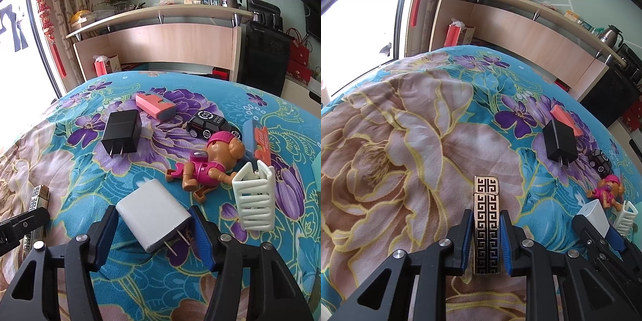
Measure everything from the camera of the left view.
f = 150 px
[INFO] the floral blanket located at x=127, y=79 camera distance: 337 mm.
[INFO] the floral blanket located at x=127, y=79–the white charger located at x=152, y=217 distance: 351 mm.
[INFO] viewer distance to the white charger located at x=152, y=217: 98 mm.
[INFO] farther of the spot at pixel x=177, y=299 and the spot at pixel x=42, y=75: The spot at pixel x=42, y=75.
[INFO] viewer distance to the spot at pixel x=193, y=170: 125 mm.
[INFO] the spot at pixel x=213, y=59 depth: 1029 mm.
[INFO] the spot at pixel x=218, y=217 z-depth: 116 mm.
